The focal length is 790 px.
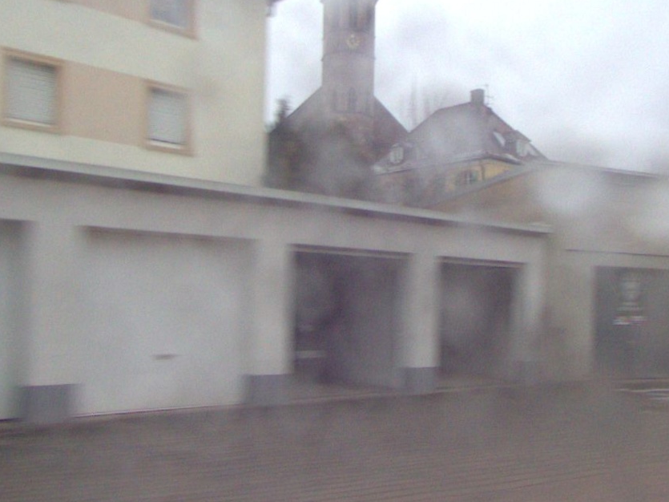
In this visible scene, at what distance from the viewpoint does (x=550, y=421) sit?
8.79 metres

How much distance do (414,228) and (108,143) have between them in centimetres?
911

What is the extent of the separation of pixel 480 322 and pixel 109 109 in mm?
9693

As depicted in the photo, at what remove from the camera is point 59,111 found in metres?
17.7

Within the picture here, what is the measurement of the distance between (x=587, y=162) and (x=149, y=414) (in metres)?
9.74

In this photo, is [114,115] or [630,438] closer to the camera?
[630,438]

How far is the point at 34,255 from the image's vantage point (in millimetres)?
8562

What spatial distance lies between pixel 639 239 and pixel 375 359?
20.7 feet

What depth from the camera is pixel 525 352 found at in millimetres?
14065

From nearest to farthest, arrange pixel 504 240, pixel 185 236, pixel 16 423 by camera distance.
pixel 16 423 → pixel 185 236 → pixel 504 240

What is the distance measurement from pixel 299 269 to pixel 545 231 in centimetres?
465

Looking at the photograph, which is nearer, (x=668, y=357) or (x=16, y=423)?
(x=16, y=423)

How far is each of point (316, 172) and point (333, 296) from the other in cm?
609

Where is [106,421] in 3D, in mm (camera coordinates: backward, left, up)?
(-8898, 2582, -1851)

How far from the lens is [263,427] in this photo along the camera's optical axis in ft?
27.3

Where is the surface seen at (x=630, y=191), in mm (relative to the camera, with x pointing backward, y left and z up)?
(-15703, -5912, 1137)

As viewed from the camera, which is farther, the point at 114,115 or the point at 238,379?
the point at 114,115

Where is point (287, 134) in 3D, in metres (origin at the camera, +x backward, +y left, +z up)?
(-20.96, 1.23, 2.94)

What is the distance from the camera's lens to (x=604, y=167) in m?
15.4

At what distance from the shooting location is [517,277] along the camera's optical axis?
46.6 feet

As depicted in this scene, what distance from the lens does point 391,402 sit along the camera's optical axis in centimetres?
1050

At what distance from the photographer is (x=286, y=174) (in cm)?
1999

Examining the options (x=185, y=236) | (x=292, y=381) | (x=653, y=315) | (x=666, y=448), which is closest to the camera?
(x=666, y=448)
